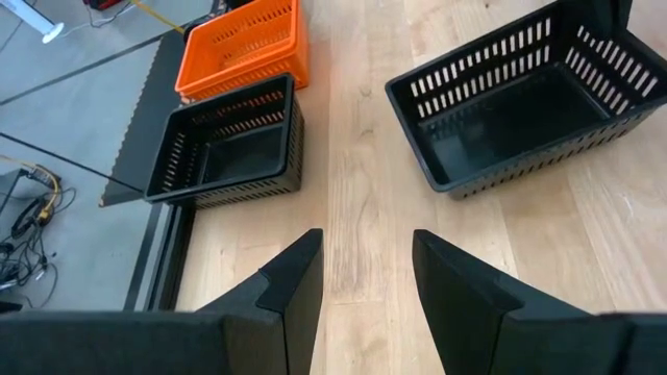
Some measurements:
the black basket located at (230, 154) left or right of hand	left
Up/down to aim the gripper at the orange basket located at (246, 47) (camera frame)	up
fingertip-to-orange basket located at (246, 47) lateral offset	13.5 centimetres to the left
